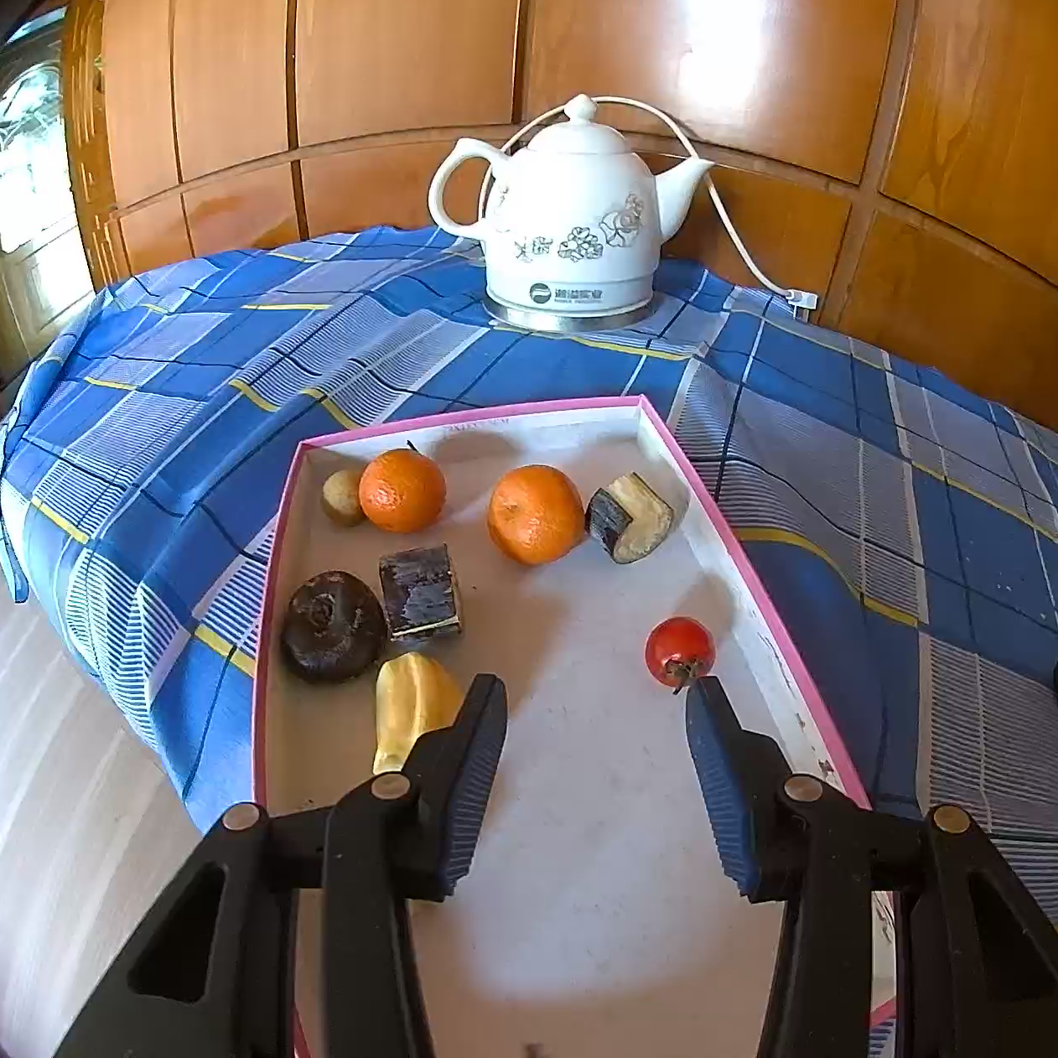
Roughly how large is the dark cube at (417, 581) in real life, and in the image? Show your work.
Physical size ≈ 3.2 cm
Edges: (411, 550), (428, 636)
Size in the image = √((428 - 411)² + (636 - 550)²) = 88 px
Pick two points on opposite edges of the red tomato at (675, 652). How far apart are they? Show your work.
Physical size ≈ 2.6 cm
Edges: (647, 668), (710, 633)
Size in the image = √((710 - 647)² + (668 - 633)²) = 72 px
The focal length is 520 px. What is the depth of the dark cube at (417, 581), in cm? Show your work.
Distance = focal length × physical size / size in the image = 520 × 3.2 / 88 = 18.9 cm
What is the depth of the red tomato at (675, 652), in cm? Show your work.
Distance = focal length × physical size / size in the image = 520 × 2.6 / 72 = 18.8 cm
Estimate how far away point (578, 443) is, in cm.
27.9
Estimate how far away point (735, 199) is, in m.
0.430
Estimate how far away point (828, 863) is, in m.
0.057
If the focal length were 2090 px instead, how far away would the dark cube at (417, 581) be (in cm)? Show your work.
Distance = focal length × physical size / size in the image = 2090 × 3.2 / 88 = 76.0 cm
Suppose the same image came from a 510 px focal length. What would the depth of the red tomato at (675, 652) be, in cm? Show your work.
Distance = focal length × physical size / size in the image = 510 × 2.6 / 72 = 18.4 cm
